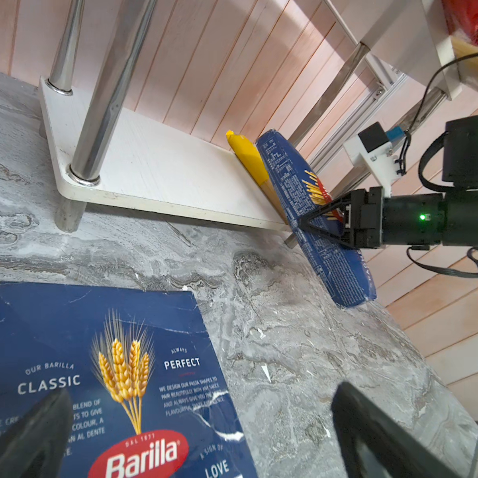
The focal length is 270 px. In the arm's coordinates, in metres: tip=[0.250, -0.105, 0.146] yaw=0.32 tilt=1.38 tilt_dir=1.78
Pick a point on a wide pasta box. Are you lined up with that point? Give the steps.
Wide pasta box: at (95, 351)
Going straight down, the gripper lands at: (132, 456)
Gap right in the image ~ -0.030 m
Gap up in the image ~ 0.044 m
Image right, in the arm's axes = (cos(yaw), sin(yaw)) = (cos(0.32), sin(0.32)) = (0.949, 0.315)
Image up, in the arm's axes = (-sin(yaw), cos(yaw)) = (-0.315, 0.949)
Move = gap right * image right + gap up * image up = -0.030 * (0.949, 0.315) + 0.044 * (-0.315, 0.949) = (-0.042, 0.032) m
Goal = tip + move = (0.250, -0.105) + (-0.042, 0.032) = (0.208, -0.073) m
Length of the move = sqrt((-0.042)**2 + 0.032**2) = 0.053 m
Lined up (within 0.02 m)? 0.053 >= 0.02, so no
